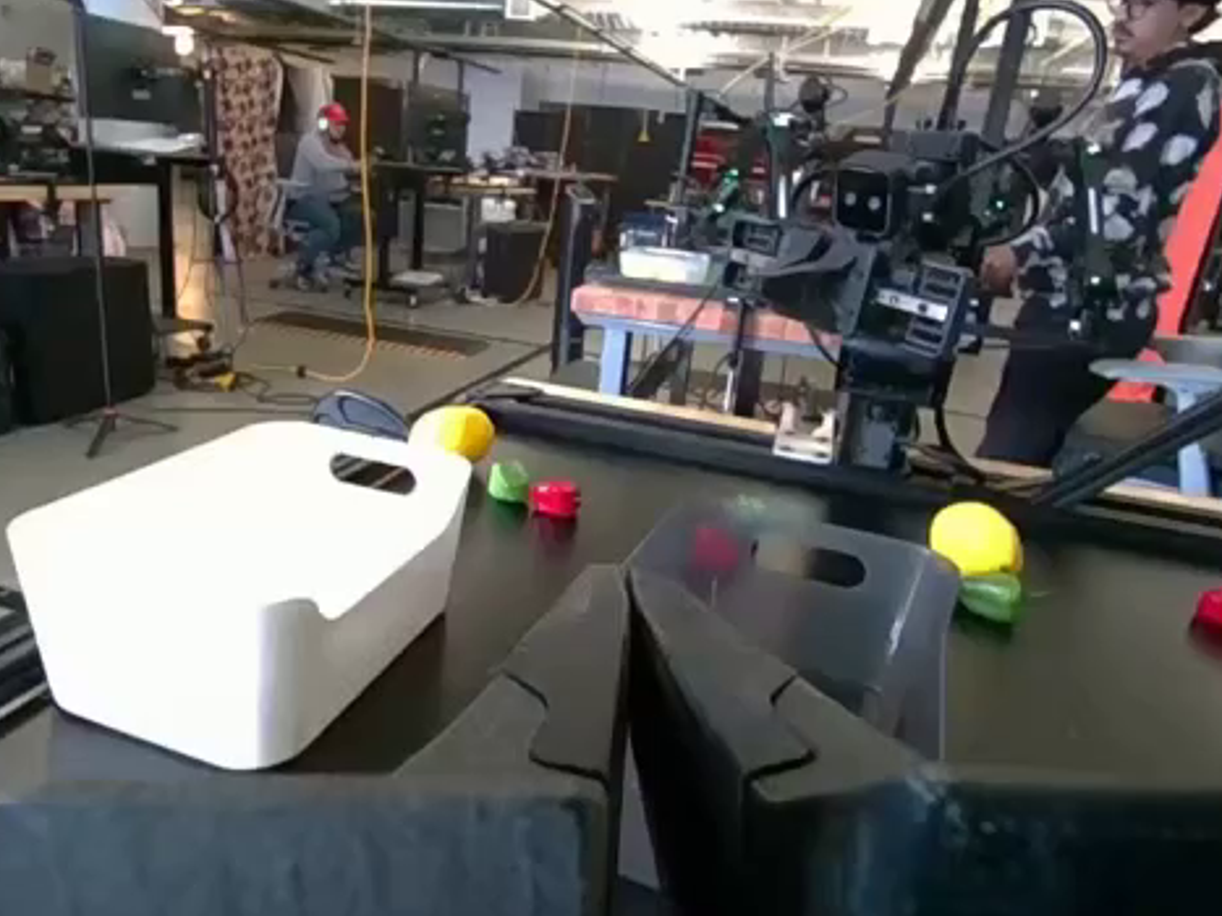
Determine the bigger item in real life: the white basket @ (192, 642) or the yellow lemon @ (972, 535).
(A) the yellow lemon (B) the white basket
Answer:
B
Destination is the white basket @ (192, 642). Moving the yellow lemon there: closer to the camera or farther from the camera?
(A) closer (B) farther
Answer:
A
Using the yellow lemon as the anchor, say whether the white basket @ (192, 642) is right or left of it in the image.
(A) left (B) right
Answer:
A
